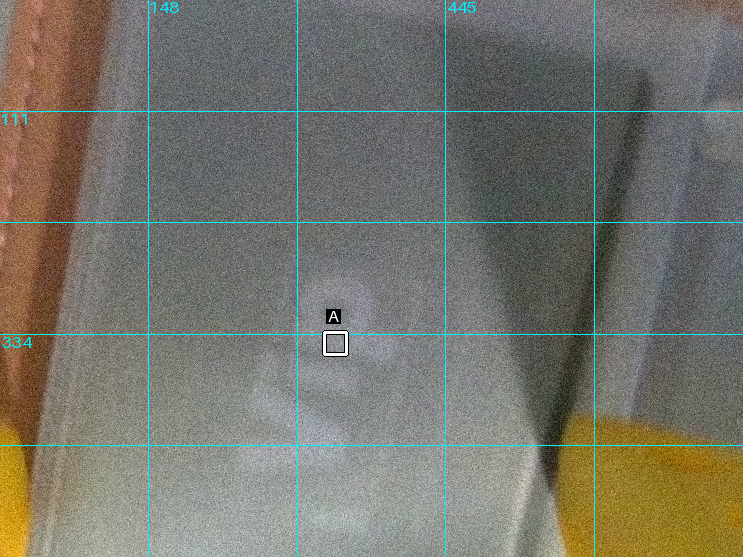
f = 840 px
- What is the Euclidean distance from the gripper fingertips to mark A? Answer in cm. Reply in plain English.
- Around 1.5 cm to mark A.
